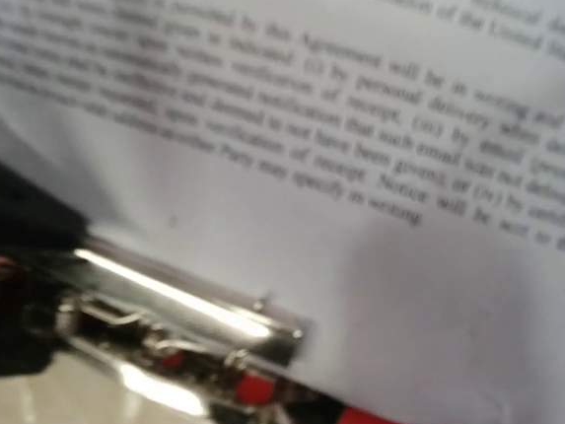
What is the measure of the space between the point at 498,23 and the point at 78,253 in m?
0.101

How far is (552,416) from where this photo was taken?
0.095 m

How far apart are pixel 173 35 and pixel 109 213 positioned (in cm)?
4.2

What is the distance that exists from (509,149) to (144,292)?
81 mm

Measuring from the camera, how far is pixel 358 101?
0.096 metres

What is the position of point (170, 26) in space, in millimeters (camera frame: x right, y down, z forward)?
(-24, -40, 102)

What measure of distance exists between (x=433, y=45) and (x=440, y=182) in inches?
1.03

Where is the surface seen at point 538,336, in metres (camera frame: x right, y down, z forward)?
(0.052, 0.025, 0.094)

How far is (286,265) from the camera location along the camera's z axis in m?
0.104

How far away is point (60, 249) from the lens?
10.1 cm

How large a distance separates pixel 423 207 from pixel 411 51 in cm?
3.0

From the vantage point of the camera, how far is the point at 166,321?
0.108 m

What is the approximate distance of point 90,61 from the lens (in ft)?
0.353

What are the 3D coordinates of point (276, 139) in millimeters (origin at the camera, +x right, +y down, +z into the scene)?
(-1, -15, 100)

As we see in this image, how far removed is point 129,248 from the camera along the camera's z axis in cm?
11.1

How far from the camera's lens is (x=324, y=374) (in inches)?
4.13

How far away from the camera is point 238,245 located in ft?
0.346
